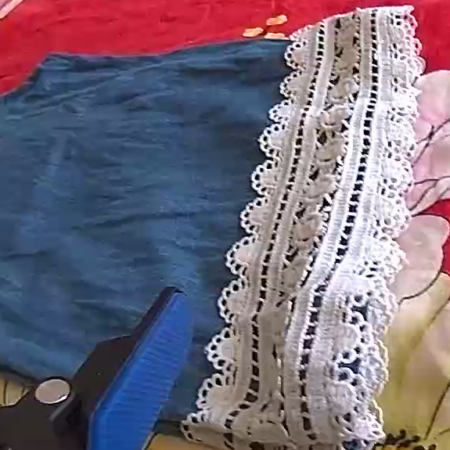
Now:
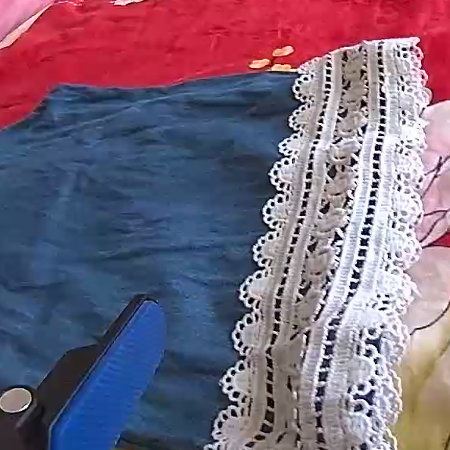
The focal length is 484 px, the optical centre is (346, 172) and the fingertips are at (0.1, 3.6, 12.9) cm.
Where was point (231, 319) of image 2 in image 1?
[217, 286]
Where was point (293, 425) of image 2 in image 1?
[277, 394]
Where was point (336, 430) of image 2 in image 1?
[320, 400]
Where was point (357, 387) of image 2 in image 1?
[342, 355]
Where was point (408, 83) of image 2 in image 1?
[401, 51]
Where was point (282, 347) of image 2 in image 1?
[267, 315]
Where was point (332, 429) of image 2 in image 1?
[316, 398]
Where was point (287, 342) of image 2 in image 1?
[273, 309]
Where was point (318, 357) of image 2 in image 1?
[303, 324]
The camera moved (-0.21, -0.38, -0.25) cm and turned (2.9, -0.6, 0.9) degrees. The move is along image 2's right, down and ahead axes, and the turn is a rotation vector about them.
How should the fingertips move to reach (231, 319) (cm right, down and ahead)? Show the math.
In image 1: (217, 286)
Lens distortion: too large to triangulate
Estimated depth ~ 17.4 cm
Right of the camera ~ -4.4 cm
Down from the camera ~ 5.6 cm
Offset = (right, down, depth) - fingertips = (-4.4, 5.6, 17.4) - (0.1, 3.6, 12.9) = (-4.5, 2.0, 4.5) cm
Between the fingers? no
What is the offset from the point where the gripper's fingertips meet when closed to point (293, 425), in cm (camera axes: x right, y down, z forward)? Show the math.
In image 1: (277, 394)
Lens distortion: too large to triangulate
Estimated depth ~ 13.3 cm
Right of the camera ~ -1.6 cm
Down from the camera ~ 7.8 cm
Offset = (right, down, depth) - fingertips = (-1.6, 7.8, 13.3) - (0.1, 3.6, 12.9) = (-1.7, 4.2, 0.4) cm
Between the fingers? no
